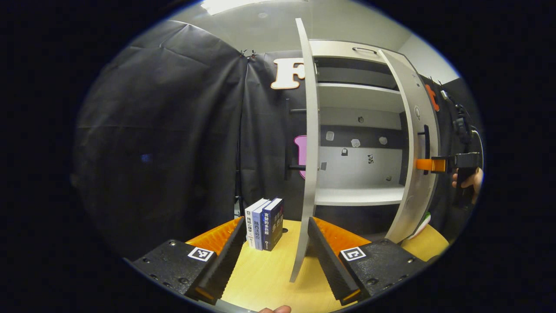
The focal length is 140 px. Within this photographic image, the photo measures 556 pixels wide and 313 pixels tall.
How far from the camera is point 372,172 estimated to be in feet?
1.97

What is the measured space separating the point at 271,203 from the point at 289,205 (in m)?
0.29

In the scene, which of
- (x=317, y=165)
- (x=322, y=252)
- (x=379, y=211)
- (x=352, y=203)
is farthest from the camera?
(x=379, y=211)

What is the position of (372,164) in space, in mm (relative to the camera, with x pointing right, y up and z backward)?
(493, -39, -597)

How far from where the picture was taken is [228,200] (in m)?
0.73

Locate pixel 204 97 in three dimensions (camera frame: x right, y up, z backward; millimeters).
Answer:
(-352, 334, -541)

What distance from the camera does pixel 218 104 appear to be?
2.095 ft

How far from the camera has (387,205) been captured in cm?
52.9

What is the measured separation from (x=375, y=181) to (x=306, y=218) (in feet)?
2.10

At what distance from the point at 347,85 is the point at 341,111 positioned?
249mm

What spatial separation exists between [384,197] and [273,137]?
664 millimetres

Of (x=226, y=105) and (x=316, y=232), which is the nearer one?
(x=316, y=232)

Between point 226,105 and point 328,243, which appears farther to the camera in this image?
point 226,105

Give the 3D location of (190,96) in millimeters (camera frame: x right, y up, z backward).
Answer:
(-385, 311, -472)

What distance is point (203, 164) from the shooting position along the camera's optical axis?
61.1 cm

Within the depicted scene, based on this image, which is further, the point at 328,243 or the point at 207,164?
the point at 207,164

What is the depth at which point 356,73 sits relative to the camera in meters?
0.47

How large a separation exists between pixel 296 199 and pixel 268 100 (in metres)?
0.71

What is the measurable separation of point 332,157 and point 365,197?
301 millimetres

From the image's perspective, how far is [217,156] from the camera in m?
0.68

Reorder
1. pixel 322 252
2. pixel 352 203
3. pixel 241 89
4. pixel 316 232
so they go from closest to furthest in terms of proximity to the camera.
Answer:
pixel 322 252 < pixel 316 232 < pixel 352 203 < pixel 241 89

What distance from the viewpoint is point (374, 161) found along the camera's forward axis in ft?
1.95

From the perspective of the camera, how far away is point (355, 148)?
24.47 inches
